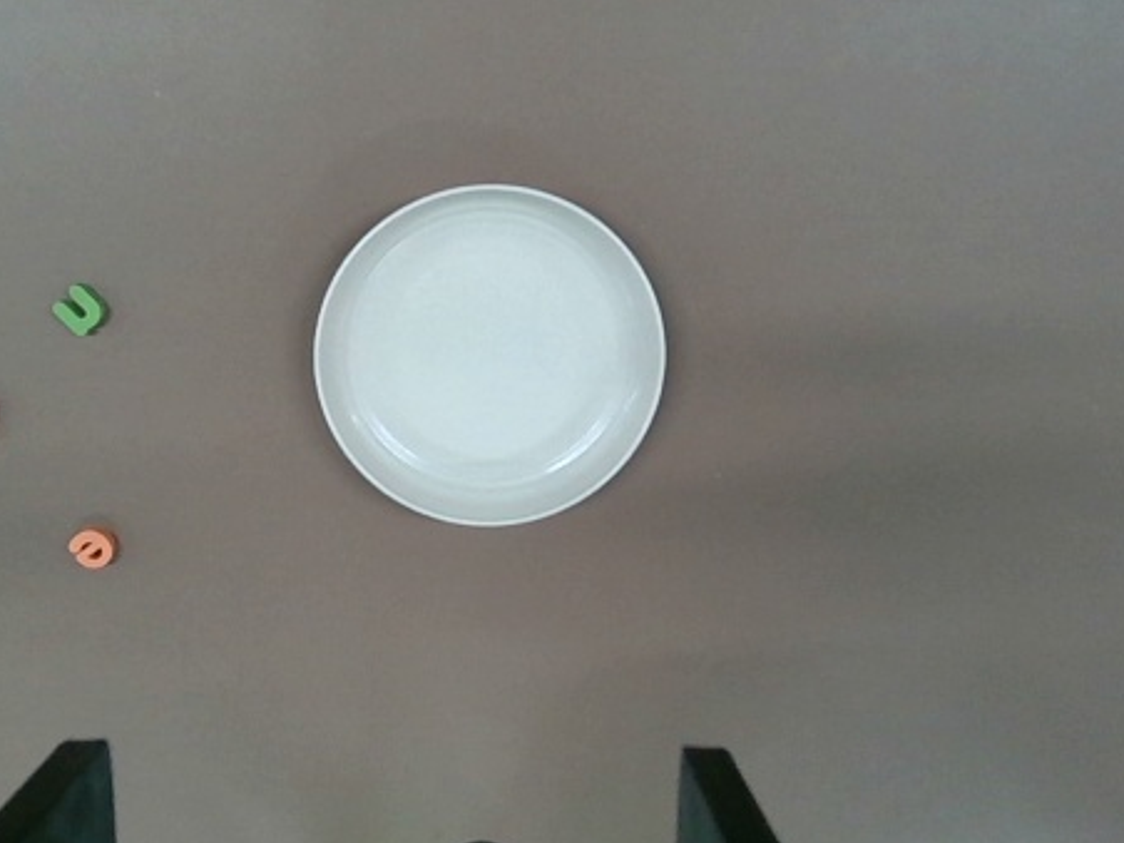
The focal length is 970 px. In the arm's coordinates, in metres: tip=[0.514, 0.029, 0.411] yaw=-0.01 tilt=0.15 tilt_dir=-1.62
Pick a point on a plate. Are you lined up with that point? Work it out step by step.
Plate: at (488, 341)
Where the gripper would land: (446, 333)
Gap right in the image ≈ 0.025 m
Gap up in the image ≈ -0.006 m
Image right, in the arm's axes = (cos(yaw), sin(yaw)) = (cos(-0.01), sin(-0.01)) = (1.000, -0.010)
Image up, in the arm's axes = (-sin(yaw), cos(yaw)) = (0.010, 1.000)
Move = gap right · image right + gap up · image up = 0.025 · (1.000, -0.010) + (-0.006) · (0.010, 1.000) = (0.025, -0.006) m
New position = tip + move = (0.514, 0.029) + (0.025, -0.006) = (0.539, 0.023) m
Length of the move = √(0.025² + (-0.006)²) = 0.026 m
Lined up (within 0.02 m)? 0.026 ≥ 0.02, so no
